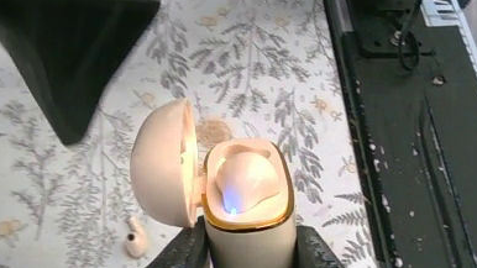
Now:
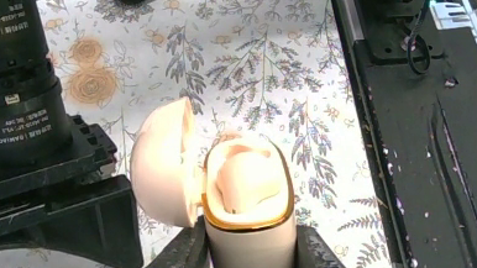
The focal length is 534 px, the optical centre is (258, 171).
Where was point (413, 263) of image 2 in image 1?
[397, 262]
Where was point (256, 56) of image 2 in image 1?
[242, 41]
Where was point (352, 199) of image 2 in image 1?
[338, 194]
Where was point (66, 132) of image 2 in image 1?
moved
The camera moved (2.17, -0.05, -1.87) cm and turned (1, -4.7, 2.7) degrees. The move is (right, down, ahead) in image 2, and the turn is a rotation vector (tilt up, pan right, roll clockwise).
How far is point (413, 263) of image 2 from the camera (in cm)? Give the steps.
Match in image 1: (397, 262)
Lens distortion: small
With the camera's turn undone = (397, 262) rotated by (-1, 4.7, -2.7) degrees = (450, 266)
Disparity in x = 450 - 413 = 37 px
Pixels from centre = 450 - 258 = 192 px
Depth = (focal length * move right - pixels from centre * move ahead) / disparity = (534 * 2.17 - 192 * (-1.87)) / 37 = (1158.78 - (-359.04)) / 37 = 1517.82 / 37 = 41.0 cm
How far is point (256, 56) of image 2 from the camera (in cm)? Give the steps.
Match in image 1: (242, 41)
Lens distortion: small
With the camera's turn undone = (242, 41) rotated by (-1, 4.7, -2.7) degrees = (280, 51)
Disparity in x = 280 - 256 = 24 px
Pixels from centre = 280 - 258 = 22 px
Depth = (focal length * move right - pixels from centre * move ahead) / disparity = (534 * 2.17 - 22 * (-1.87)) / 24 = (1158.78 - (-41.14)) / 24 = 1199.92 / 24 = 50.0 cm
